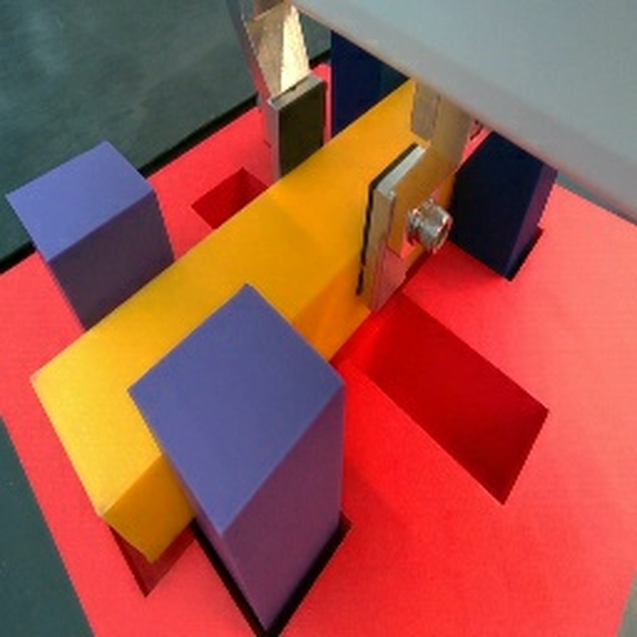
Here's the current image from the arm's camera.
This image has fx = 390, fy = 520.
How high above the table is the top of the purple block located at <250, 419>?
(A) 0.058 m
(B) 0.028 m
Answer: A
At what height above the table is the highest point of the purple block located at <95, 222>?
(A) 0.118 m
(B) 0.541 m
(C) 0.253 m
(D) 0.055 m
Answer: D
